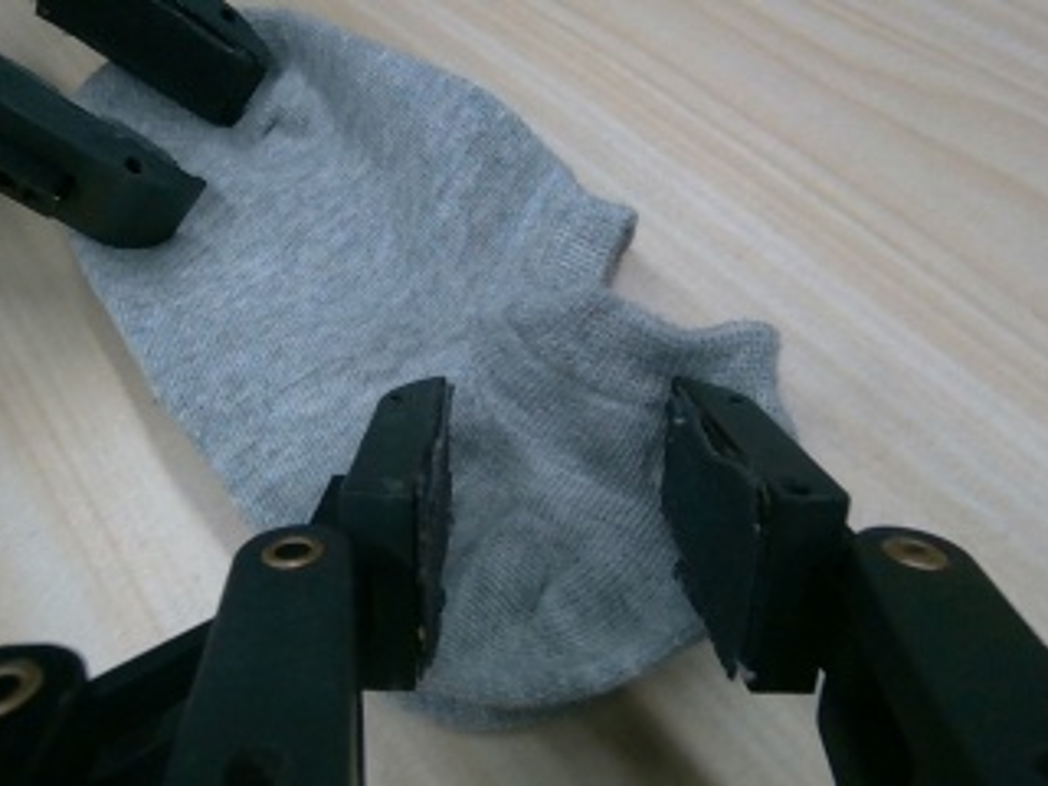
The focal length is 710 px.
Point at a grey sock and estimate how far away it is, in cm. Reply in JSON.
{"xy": [394, 250], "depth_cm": 12.0}
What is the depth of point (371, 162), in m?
0.130
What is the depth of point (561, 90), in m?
0.160
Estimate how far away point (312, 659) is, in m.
0.053
